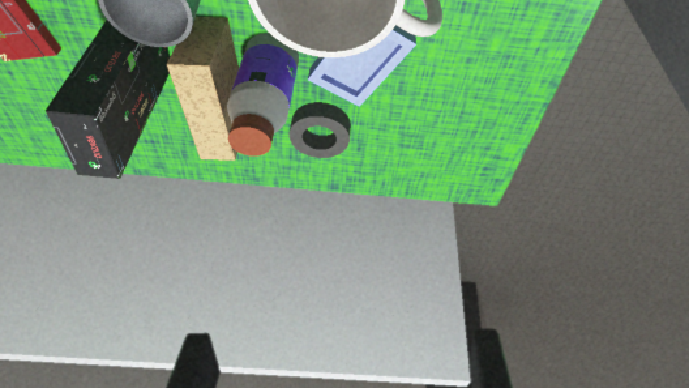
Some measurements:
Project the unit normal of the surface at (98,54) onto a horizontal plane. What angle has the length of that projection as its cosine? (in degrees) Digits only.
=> 0
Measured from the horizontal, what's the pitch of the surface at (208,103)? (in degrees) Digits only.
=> 0
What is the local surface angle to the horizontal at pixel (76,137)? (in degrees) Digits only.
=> 0
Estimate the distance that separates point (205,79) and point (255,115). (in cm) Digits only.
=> 4.7
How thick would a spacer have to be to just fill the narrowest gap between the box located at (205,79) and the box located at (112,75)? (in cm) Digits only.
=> 2.2
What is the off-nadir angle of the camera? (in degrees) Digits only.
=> 53
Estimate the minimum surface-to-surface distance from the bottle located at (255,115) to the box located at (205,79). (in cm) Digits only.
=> 0.8
